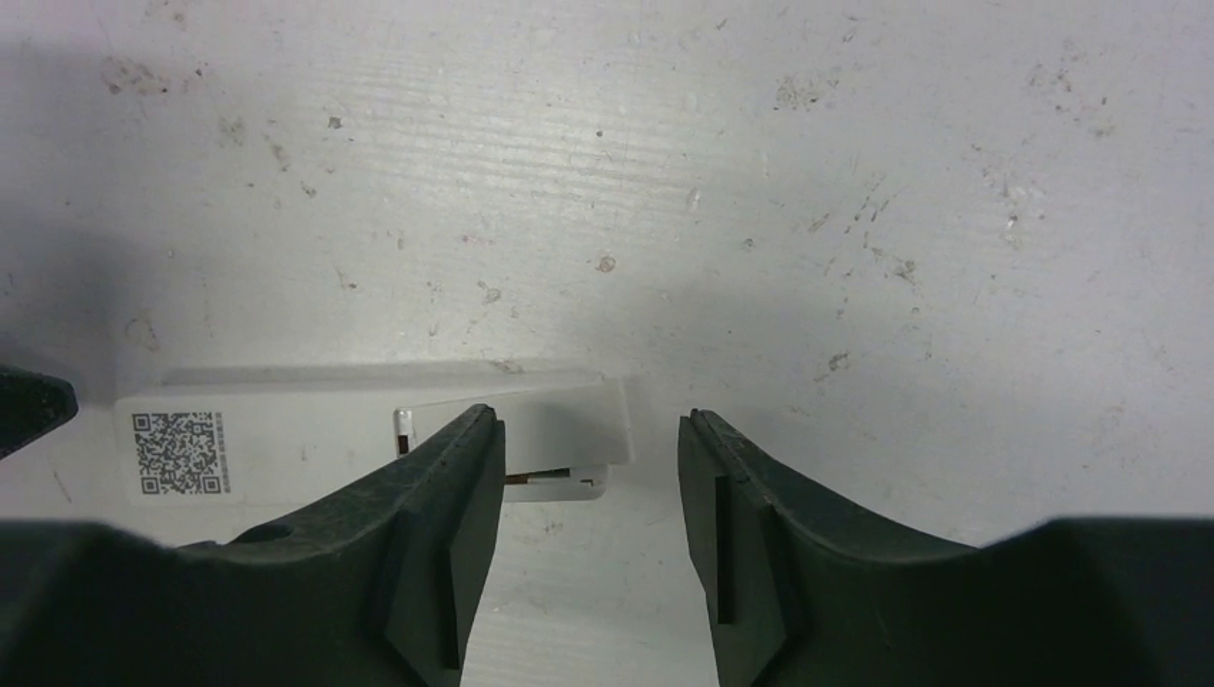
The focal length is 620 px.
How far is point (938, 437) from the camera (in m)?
0.193
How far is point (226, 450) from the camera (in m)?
0.183
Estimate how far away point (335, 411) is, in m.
0.181
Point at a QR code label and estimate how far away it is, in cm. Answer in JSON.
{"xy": [179, 437], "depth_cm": 18.3}
